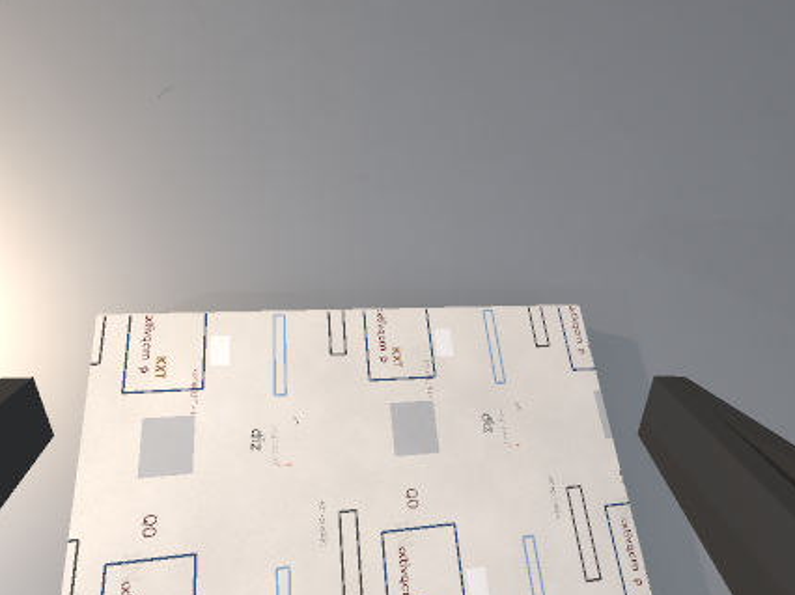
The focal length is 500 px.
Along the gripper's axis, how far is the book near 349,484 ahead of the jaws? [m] The book near 349,484: 0.062 metres.
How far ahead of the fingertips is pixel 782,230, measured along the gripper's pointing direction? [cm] Still 21.1 centimetres.
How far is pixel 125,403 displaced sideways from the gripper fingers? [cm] Looks like 8.0 centimetres to the left.
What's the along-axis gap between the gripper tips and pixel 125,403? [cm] 7.2 centimetres ahead.
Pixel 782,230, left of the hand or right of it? I'm going with right.
